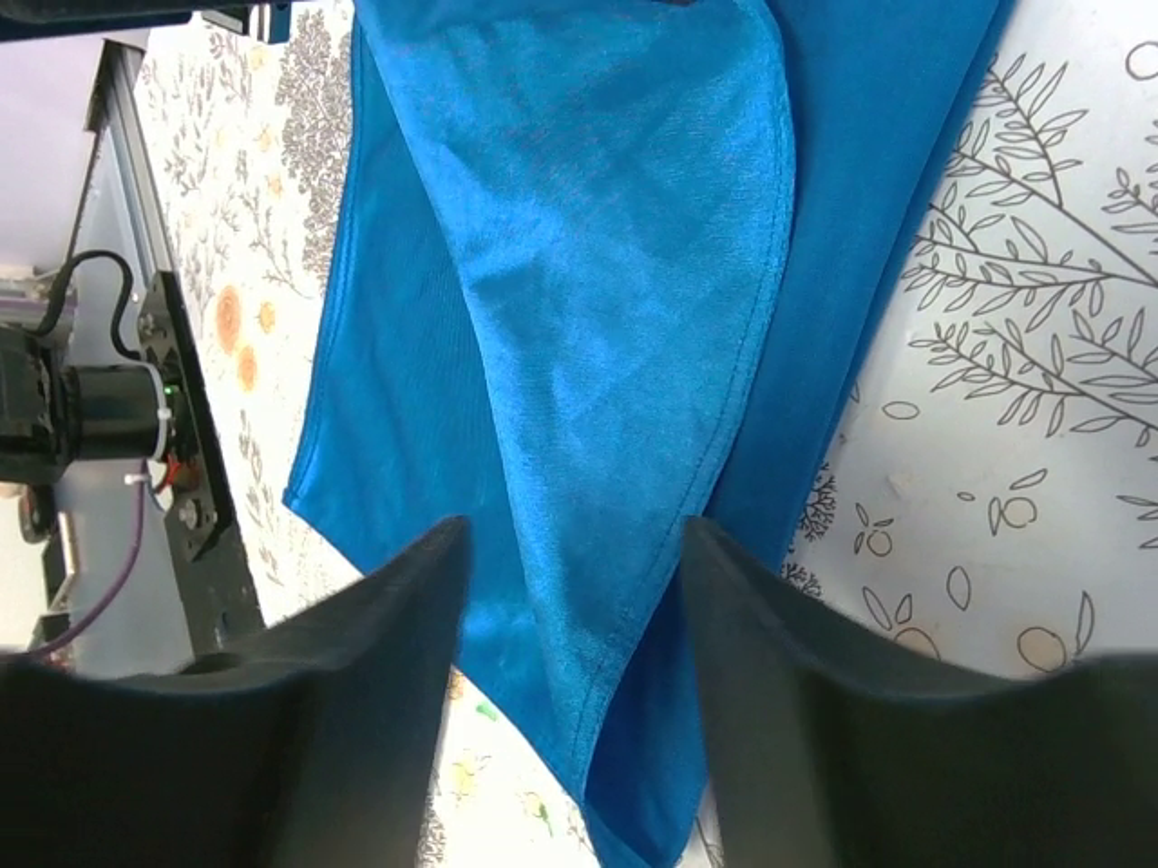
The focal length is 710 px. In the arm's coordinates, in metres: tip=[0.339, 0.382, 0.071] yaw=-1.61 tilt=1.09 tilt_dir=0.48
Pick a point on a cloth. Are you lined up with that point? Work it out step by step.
Cloth: at (556, 275)
Spot straight below the gripper: (711, 516)
Offset right in the image ~ -0.046 m
Offset up in the image ~ 0.068 m
Image right, in the arm's axes = (cos(yaw), sin(yaw)) = (cos(-1.61), sin(-1.61)) = (-0.039, -0.999)
Image up, in the arm's axes = (-sin(yaw), cos(yaw)) = (0.999, -0.039)
Move = offset right * image right + offset up * image up = -0.046 * (-0.039, -0.999) + 0.068 * (0.999, -0.039) = (0.070, 0.043) m
Target = tip + move = (0.339, 0.382) + (0.070, 0.043) = (0.409, 0.425) m
Length of the move = sqrt(0.070**2 + 0.043**2) = 0.082 m
Lined up (within 0.02 m)? 0.082 >= 0.02, so no
